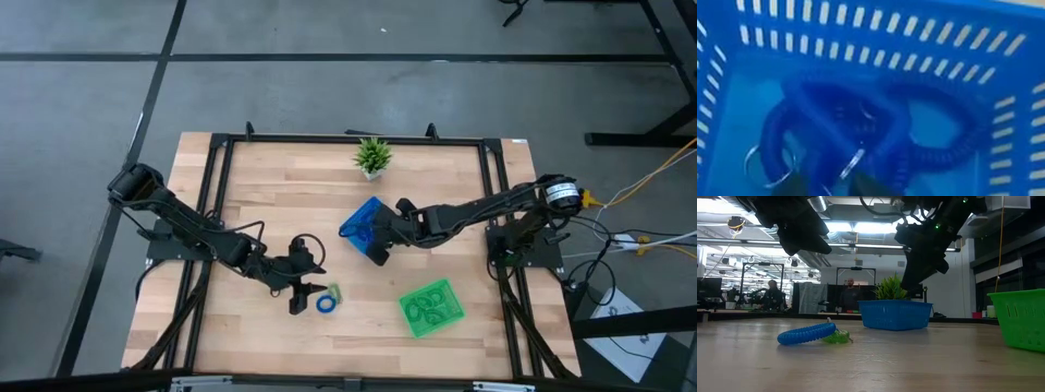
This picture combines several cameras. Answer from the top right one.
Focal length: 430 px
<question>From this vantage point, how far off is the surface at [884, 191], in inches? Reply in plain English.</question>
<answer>The distance between the lens and the surface at [884, 191] is 4 inches.</answer>
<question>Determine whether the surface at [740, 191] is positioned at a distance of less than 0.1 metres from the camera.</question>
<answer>No.</answer>
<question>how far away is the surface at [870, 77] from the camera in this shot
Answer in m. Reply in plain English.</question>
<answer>The z-distance from the camera to the surface at [870, 77] is 0.20 metres.</answer>
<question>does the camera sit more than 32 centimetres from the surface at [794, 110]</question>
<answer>No.</answer>
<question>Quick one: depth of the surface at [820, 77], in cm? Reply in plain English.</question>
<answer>The surface at [820, 77] sits 18 centimetres from the camera.</answer>
